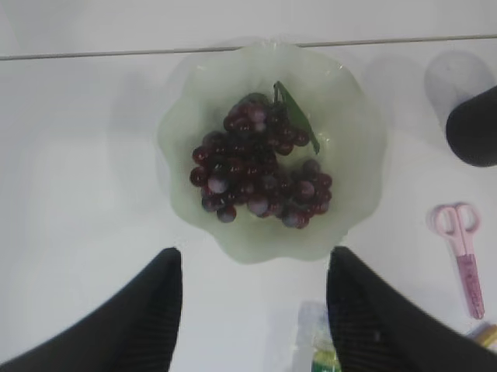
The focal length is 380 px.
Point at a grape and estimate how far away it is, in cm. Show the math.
Pixel: (199, 176)
Edges: (198, 167), (198, 186)
Size in pixels = 186 - 167 = 19 px
Physical size: about 1.7 cm
Depth = focal length * physical size / size in pixels = 380 * 1.7 / 19 = 34.0 cm
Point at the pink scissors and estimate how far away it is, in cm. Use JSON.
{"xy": [460, 234], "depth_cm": 41.5}
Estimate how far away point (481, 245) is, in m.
0.419
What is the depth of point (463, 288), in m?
0.410
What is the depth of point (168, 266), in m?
0.102
